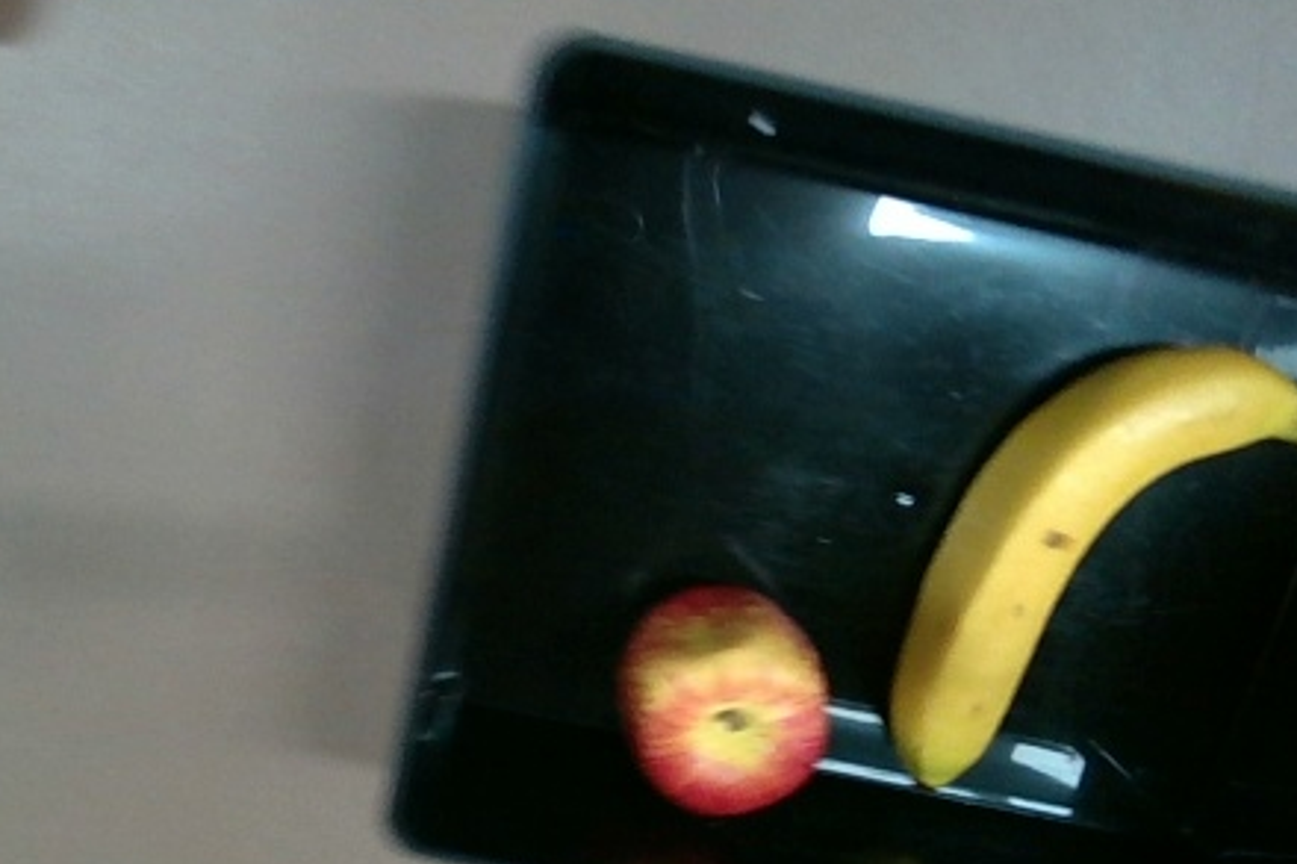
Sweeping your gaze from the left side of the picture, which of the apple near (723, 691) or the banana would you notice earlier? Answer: The apple
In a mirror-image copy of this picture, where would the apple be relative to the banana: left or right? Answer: Right
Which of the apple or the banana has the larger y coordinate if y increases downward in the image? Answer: The apple
